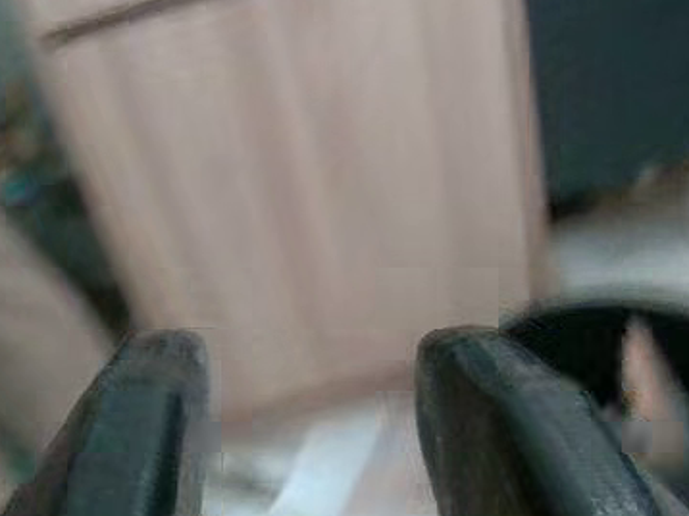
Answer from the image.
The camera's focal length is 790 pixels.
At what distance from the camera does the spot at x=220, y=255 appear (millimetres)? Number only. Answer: 1087
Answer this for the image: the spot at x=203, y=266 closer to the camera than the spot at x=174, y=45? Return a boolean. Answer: false
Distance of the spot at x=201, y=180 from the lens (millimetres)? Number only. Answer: 1031
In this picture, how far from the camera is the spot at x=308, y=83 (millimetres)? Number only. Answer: 998
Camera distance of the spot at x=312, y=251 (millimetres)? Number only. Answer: 1111
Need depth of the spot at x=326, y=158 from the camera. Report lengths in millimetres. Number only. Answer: 1048
